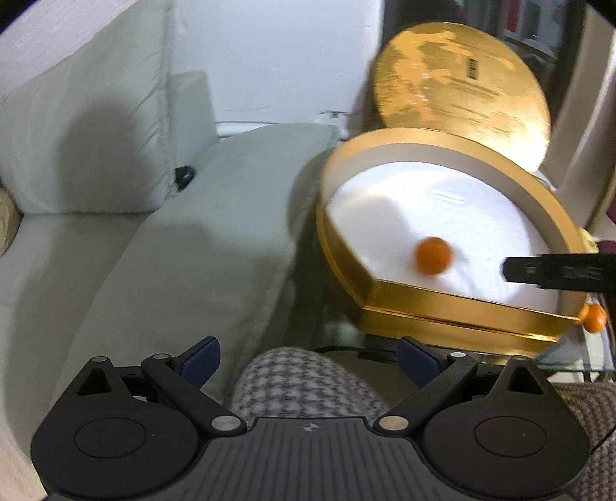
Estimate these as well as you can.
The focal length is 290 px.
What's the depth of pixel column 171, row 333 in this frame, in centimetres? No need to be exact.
27
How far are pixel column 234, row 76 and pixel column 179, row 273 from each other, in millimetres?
444
